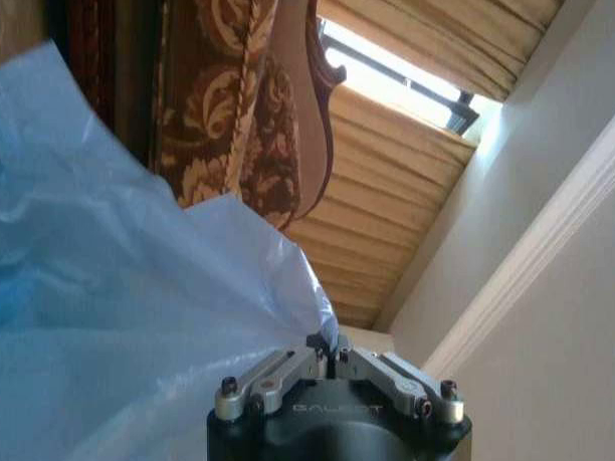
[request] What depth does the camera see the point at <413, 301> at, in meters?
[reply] 3.02
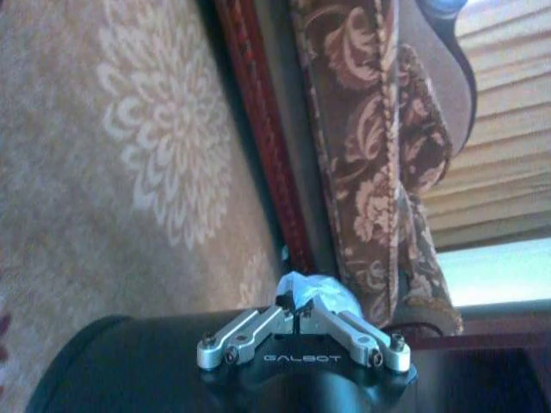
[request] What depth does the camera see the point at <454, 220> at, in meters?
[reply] 2.82
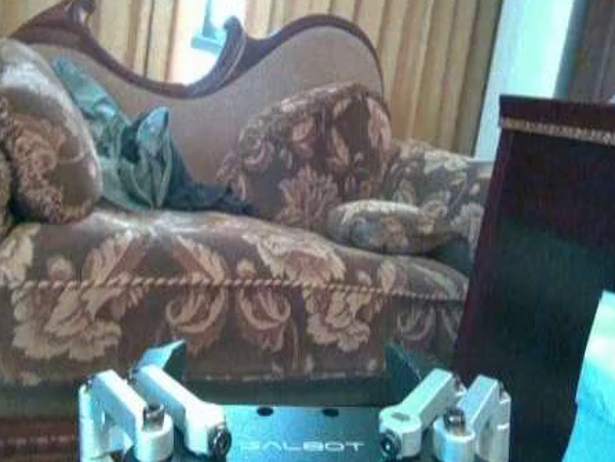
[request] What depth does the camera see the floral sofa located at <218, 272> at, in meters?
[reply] 0.96
